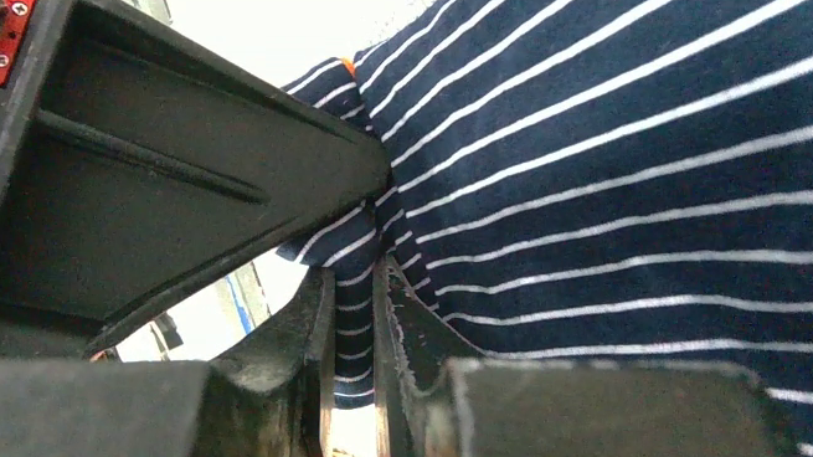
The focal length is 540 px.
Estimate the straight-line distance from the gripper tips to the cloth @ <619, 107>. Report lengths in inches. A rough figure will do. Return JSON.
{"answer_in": 3}
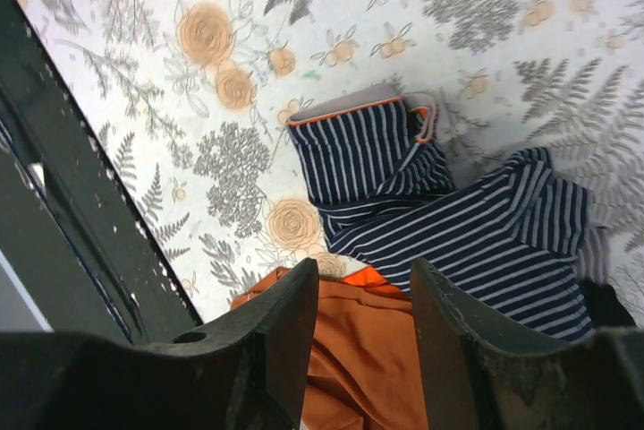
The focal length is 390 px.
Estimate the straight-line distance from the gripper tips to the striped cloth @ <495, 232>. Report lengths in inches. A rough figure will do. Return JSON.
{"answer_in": 4}
